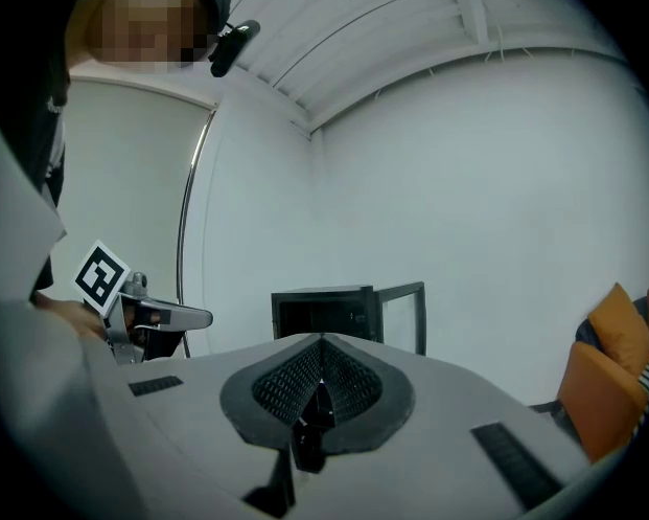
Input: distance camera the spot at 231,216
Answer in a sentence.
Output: From the lens, the spot at 231,216 is about 83.9 centimeters away.
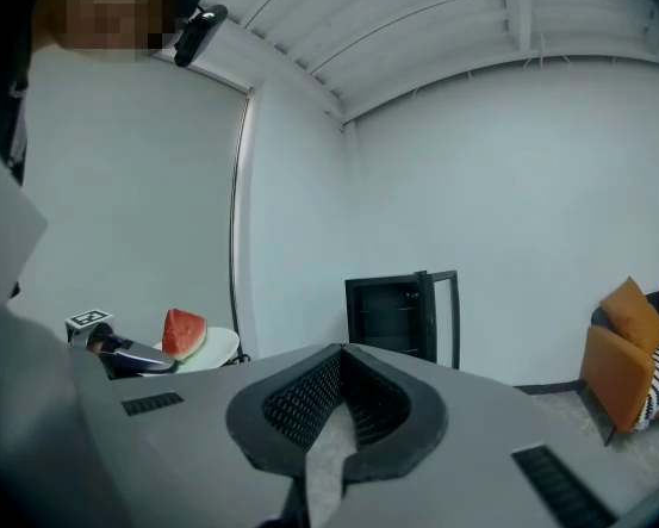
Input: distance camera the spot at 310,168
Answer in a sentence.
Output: From the lens, the spot at 310,168 is about 128.0 centimeters away.
